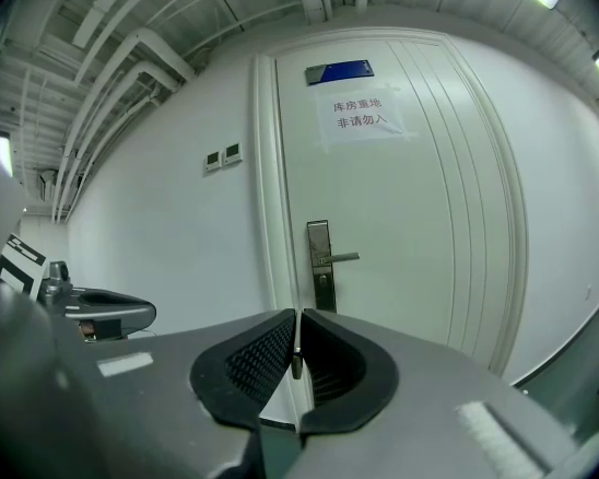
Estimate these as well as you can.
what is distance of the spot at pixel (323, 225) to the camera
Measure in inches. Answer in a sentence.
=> I'd estimate 21.0 inches.
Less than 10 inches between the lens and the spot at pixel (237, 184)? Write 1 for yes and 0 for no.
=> 0
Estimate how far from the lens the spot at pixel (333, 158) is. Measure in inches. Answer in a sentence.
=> That's 20.6 inches.
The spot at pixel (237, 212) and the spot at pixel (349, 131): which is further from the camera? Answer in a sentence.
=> The spot at pixel (237, 212) sits farther back.
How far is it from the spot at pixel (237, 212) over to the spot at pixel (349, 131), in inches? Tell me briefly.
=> roughly 20.3 inches
